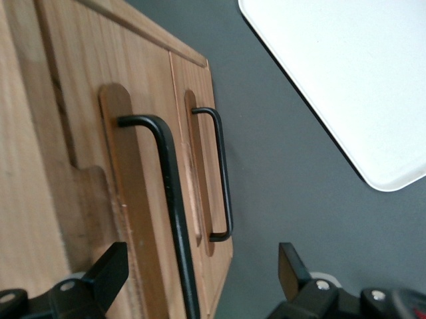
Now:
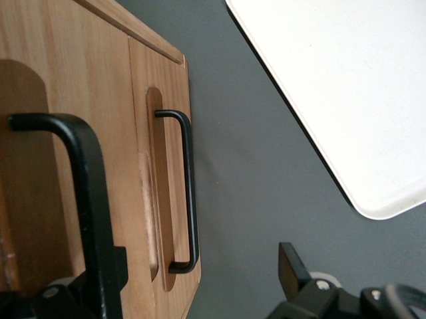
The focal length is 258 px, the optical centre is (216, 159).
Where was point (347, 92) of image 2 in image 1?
[353, 79]
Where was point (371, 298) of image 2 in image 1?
on the gripper
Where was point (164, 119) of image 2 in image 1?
[198, 115]
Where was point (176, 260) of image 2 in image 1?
[214, 231]
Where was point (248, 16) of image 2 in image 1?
[261, 21]
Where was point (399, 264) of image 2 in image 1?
[411, 231]
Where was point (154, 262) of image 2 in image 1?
[197, 232]
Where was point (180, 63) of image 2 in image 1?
[204, 67]
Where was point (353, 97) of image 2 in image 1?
[359, 84]
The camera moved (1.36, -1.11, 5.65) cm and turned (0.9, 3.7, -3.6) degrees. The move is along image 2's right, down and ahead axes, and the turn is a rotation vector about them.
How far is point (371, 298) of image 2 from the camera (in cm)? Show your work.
Same point in image 1: it moves with the camera, so can't triangulate
Depth ≈ 8.8 cm
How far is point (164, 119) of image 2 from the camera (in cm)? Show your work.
Same point in image 1: (198, 115)
Lens distortion: small
Without the rotation = (198, 115) rotated by (-0.9, -3.7, 3.6) degrees = (184, 117)
Disparity in x = 184 − 164 = 20 px
Pixels from centre = 184 − 216 = -32 px
Depth = (focal length × move right − pixels from centre × move ahead) / disparity = (258 × 1.36 − (-32) × 5.65) / 20 = (350.88 − (-180.8)) / 20 = 531.68 / 20 = 26.6 cm
